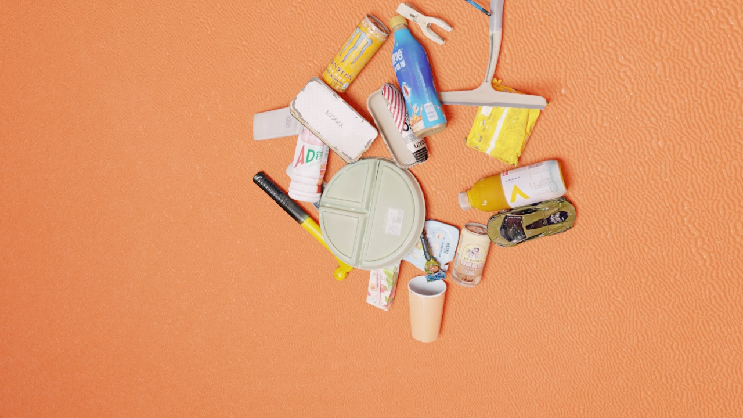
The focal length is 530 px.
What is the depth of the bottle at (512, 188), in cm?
95.9
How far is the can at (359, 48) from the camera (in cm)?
99.9
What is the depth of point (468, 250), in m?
1.00
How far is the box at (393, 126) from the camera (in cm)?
100.7
